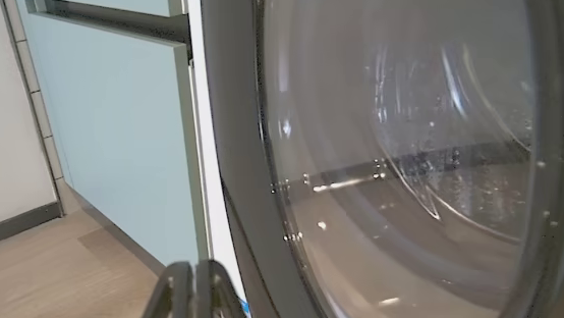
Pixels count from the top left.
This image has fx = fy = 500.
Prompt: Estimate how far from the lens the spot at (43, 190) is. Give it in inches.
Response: 43.0in

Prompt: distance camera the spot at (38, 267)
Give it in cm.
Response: 100.2cm

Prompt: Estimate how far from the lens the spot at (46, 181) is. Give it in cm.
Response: 109.7cm

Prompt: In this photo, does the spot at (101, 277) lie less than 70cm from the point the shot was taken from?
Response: no

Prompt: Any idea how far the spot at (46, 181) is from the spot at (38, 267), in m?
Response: 0.208m

